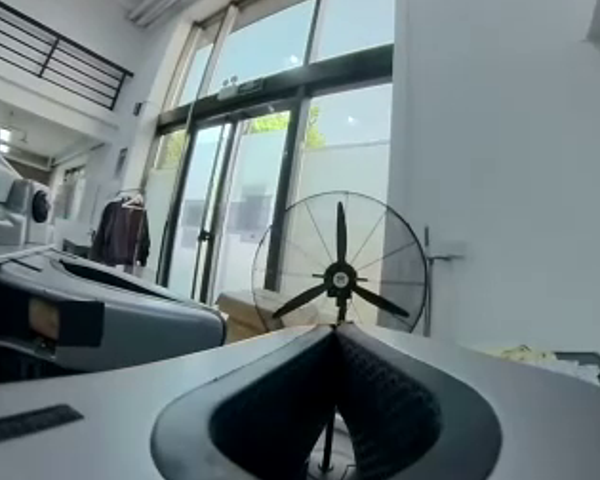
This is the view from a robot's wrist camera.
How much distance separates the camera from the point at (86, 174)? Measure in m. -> about 4.235 m
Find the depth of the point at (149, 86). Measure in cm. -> about 344.9 cm
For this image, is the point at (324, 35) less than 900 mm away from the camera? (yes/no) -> no
